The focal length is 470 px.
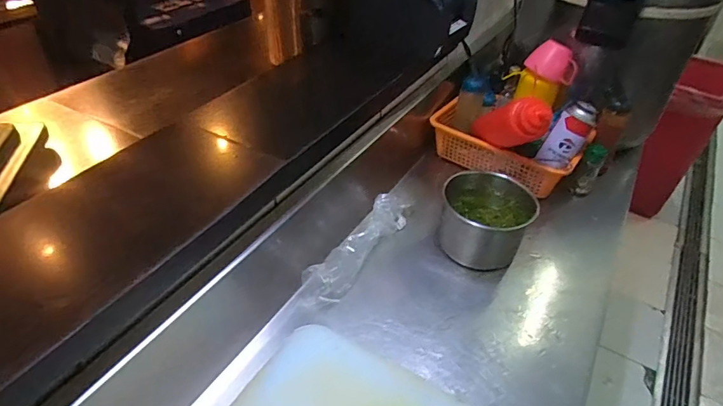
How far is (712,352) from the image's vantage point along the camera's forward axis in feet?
5.515

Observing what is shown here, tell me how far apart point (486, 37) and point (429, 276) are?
765 mm

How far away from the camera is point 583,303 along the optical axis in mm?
750

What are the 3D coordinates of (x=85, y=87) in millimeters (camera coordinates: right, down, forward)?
(-642, -268, 1092)

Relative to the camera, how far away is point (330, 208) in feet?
2.553

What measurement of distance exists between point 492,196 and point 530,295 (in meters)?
0.181

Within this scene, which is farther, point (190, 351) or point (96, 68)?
point (96, 68)

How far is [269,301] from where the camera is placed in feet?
2.228

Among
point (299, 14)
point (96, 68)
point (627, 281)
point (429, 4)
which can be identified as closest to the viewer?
point (429, 4)

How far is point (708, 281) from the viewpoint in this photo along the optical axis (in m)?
1.704

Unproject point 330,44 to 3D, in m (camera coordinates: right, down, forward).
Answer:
(-0.066, -0.339, 1.001)

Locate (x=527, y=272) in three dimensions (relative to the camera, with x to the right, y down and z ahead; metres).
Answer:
(0.274, 0.115, 0.774)

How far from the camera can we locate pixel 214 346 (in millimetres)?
622

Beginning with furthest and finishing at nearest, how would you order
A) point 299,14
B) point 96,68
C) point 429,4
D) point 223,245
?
point 96,68
point 299,14
point 429,4
point 223,245

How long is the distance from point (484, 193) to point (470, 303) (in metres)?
0.202

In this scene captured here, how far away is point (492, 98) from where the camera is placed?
3.208 ft

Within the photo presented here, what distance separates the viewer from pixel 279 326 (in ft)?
2.256

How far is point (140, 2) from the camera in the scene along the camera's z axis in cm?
218.9

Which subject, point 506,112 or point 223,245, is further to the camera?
point 506,112

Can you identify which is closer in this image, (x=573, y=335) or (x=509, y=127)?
(x=573, y=335)

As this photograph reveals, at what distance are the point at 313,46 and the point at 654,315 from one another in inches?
58.99

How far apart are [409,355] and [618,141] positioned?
65.5 centimetres

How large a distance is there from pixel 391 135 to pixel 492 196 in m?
0.298
